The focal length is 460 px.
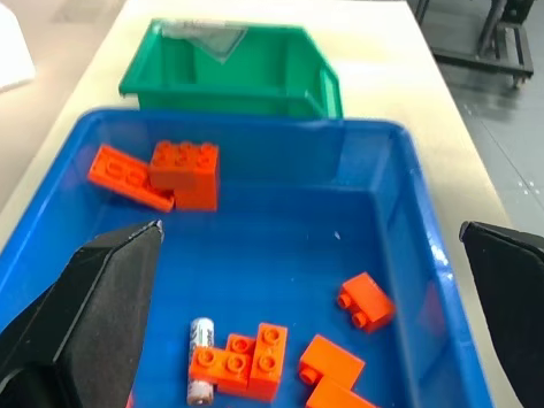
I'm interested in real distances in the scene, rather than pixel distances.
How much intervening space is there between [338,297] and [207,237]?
0.321 ft

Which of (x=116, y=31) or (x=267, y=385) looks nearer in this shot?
(x=267, y=385)

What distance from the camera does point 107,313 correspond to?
0.236 feet

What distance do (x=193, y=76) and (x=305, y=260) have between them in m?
0.220

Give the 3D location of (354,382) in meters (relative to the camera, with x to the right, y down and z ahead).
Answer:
(0.042, 0.090, 0.227)

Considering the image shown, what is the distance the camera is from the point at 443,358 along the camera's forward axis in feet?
0.678

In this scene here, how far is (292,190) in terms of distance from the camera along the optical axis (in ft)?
1.126

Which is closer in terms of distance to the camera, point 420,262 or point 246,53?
point 420,262

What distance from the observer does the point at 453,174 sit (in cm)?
37.6

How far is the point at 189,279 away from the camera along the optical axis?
0.284 m

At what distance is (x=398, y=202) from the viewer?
293mm

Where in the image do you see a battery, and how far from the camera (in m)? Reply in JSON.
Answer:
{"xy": [201, 335], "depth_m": 0.243}

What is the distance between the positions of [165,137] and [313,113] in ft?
0.349

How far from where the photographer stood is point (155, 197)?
315mm

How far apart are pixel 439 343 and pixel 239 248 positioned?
14.0 cm

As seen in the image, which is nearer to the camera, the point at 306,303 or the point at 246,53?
the point at 306,303

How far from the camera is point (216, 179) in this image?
31.7 centimetres

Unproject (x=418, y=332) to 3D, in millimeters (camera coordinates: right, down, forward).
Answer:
(77, 68, 238)
